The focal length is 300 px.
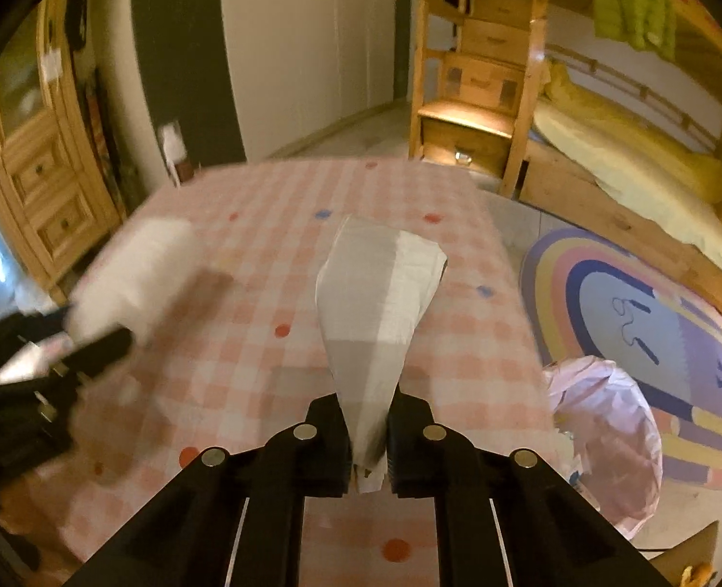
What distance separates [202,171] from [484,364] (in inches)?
16.78

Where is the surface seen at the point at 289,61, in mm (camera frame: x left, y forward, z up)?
(344, 1053, 1094)

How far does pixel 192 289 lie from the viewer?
8.15 inches

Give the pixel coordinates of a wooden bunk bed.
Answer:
(621, 177)

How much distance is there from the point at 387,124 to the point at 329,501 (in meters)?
2.01

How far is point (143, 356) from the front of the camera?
16.6 cm

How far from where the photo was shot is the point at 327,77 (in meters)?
1.33

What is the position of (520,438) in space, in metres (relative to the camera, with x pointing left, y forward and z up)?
(-0.086, 0.130, -0.078)

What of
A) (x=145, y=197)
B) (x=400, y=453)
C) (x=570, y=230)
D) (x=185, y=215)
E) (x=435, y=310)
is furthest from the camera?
(x=145, y=197)

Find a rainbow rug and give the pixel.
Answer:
[654,312]

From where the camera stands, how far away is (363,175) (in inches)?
12.54

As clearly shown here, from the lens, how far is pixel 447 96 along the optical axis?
3.955 feet

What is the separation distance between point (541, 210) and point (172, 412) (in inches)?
51.40

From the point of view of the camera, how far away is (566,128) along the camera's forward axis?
0.76 meters

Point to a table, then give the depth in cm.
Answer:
(249, 283), 20.8 cm

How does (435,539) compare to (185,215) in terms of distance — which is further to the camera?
(185,215)

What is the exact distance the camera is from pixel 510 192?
1071 millimetres

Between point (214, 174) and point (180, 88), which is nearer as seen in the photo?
point (214, 174)

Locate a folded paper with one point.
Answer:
(375,302)

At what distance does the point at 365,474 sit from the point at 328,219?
22.0 cm

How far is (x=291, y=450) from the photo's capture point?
2.58 inches
